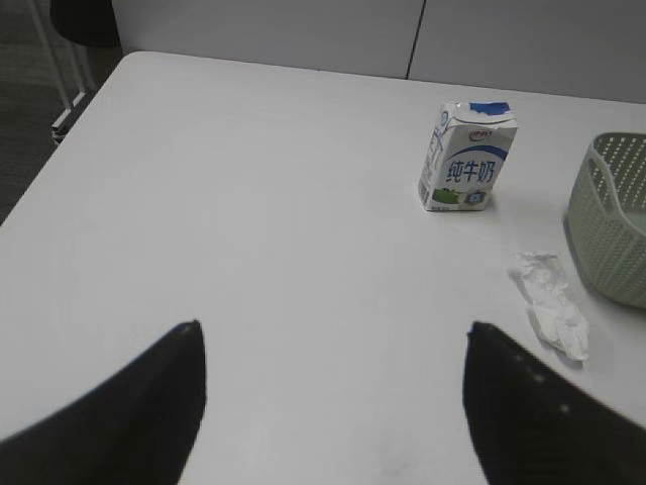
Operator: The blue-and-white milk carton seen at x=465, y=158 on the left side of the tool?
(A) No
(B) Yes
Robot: A
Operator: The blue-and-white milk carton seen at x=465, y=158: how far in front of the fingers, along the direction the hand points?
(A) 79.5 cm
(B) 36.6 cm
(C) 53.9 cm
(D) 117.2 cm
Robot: B
